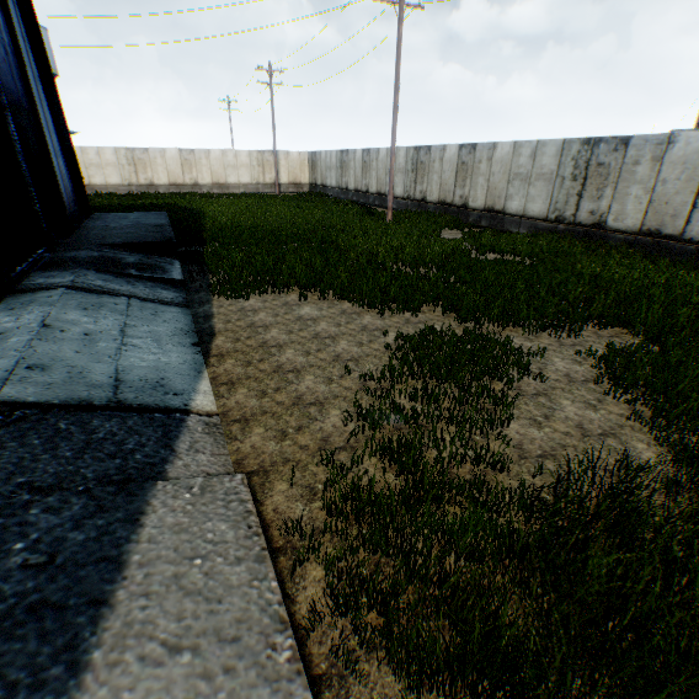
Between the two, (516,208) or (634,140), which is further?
(516,208)

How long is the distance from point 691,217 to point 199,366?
14.3m

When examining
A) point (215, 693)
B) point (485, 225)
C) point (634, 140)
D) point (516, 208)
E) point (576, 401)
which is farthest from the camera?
point (485, 225)

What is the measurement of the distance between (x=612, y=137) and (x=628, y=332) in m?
9.54

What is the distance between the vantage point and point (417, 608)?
2857mm

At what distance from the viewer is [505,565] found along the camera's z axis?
121 inches

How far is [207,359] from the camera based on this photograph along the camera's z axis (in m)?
6.39

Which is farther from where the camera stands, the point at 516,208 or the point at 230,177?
the point at 230,177

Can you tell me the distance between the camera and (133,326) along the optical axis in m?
6.77

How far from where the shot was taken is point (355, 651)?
2589 mm

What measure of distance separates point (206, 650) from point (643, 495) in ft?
13.5

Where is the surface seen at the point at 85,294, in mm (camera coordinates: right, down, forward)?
(-5071, -1050, 7487)

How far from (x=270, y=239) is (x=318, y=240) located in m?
2.07

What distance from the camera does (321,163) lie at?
119 ft

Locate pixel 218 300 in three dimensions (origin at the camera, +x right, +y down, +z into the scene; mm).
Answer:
(-3051, -1127, 9105)

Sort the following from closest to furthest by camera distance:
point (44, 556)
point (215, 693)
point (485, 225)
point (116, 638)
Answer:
point (215, 693), point (116, 638), point (44, 556), point (485, 225)

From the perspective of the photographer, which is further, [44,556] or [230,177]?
[230,177]

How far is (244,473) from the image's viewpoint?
4.07 meters

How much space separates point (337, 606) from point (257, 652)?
2.00ft

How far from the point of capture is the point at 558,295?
8.92m

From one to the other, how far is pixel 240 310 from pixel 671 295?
900 centimetres

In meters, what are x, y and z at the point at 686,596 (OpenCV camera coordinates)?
(2.08, 1.53, 2.44)

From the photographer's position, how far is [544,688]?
221 cm
